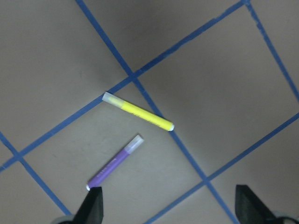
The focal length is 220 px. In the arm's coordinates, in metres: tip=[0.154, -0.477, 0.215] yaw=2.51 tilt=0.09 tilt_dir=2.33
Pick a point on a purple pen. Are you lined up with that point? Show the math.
Purple pen: pixel (114, 163)
Where the gripper would land: (146, 130)
Offset right in the image ≈ -0.057 m
Offset up in the image ≈ -0.058 m
Image right, in the arm's axes = (cos(yaw), sin(yaw)) = (cos(2.51), sin(2.51)) = (-0.807, 0.590)
Image up, in the arm's axes = (-sin(yaw), cos(yaw)) = (-0.590, -0.807)
Move = offset right * image right + offset up * image up = -0.057 * (-0.807, 0.590) + (-0.058) * (-0.590, -0.807) = (0.080, 0.013) m
Target = tip + move = (0.154, -0.477) + (0.080, 0.013) = (0.234, -0.464) m
Length of the move = sqrt(0.080^2 + 0.013^2) = 0.081 m
Lined up (within 0.02 m)? 0.081 >= 0.02, so no
